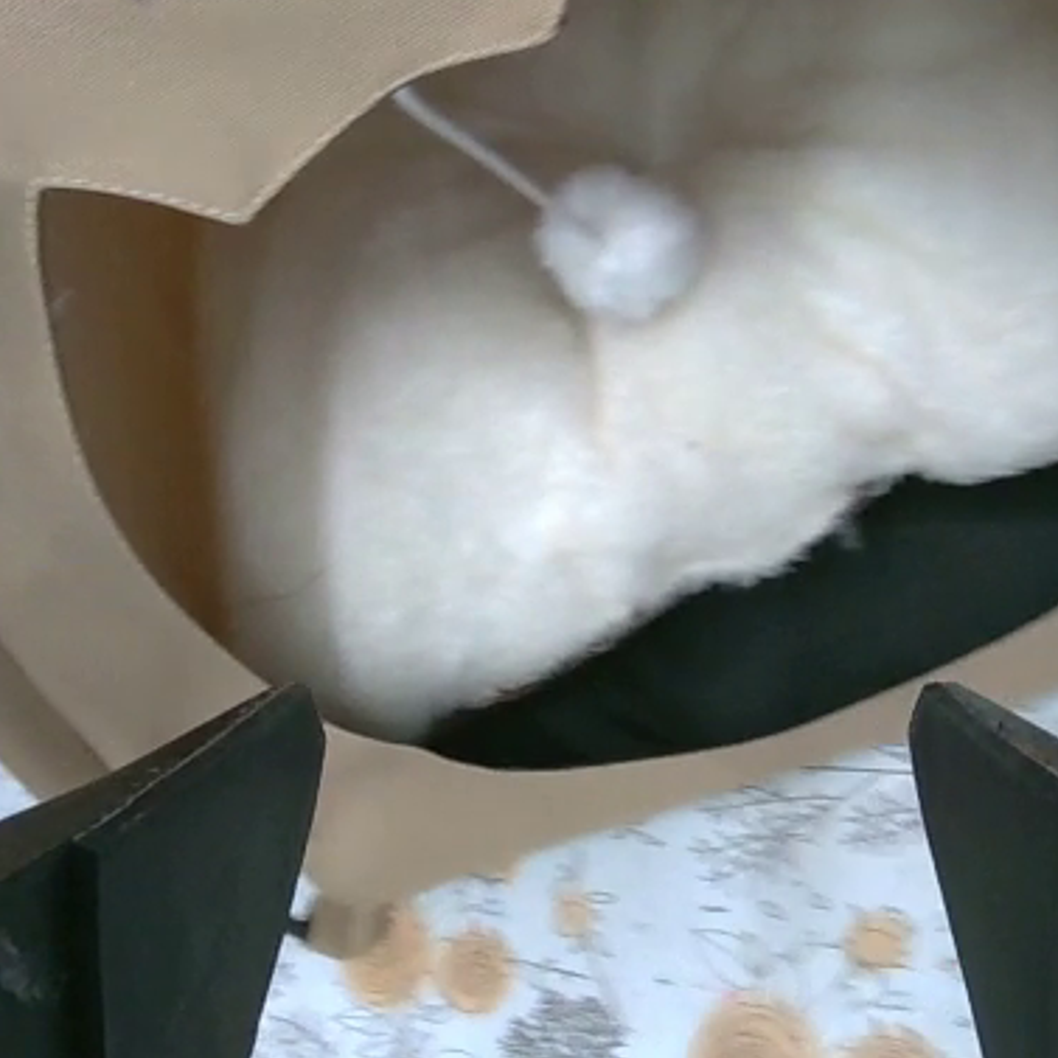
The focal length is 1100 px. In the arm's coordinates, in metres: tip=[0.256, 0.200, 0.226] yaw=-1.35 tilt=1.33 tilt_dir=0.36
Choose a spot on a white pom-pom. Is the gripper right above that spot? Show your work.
White pom-pom: at (618, 239)
Where the gripper would land: (969, 902)
Error right in the picture ≈ -0.045 m
Error up in the picture ≈ 0.169 m
Picture right, in the arm's axes = (cos(yaw), sin(yaw)) = (cos(-1.35), sin(-1.35)) = (0.219, -0.976)
Picture up, in the arm's axes = (-sin(yaw), cos(yaw)) = (0.976, 0.219)
Move = error right × picture right + error up × picture up = -0.045 × (0.219, -0.976) + 0.169 × (0.976, 0.219) = (0.155, 0.081) m
Goal = tip + move = (0.256, 0.200) + (0.155, 0.081) = (0.411, 0.281) m
Distance to move = √(0.155² + 0.081²) = 0.175 m
Lined up (within 0.02 m)? 0.175 ≥ 0.02, so no
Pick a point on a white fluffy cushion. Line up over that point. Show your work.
White fluffy cushion: at (481, 478)
Where the gripper would land: (969, 902)
Error right in the picture ≈ -0.104 m
Error up in the picture ≈ 0.119 m
Picture right, in the arm's axes = (cos(yaw), sin(yaw)) = (cos(-1.35), sin(-1.35)) = (0.219, -0.976)
Picture up, in the arm's axes = (-sin(yaw), cos(yaw)) = (0.976, 0.219)
Move = error right × picture right + error up × picture up = -0.104 × (0.219, -0.976) + 0.119 × (0.976, 0.219) = (0.093, 0.128) m
Goal = tip + move = (0.256, 0.200) + (0.093, 0.128) = (0.349, 0.328) m
Distance to move = √(0.093² + 0.128²) = 0.158 m
Lined up before moving (within 0.02 m)? 0.158 ≥ 0.02, so no
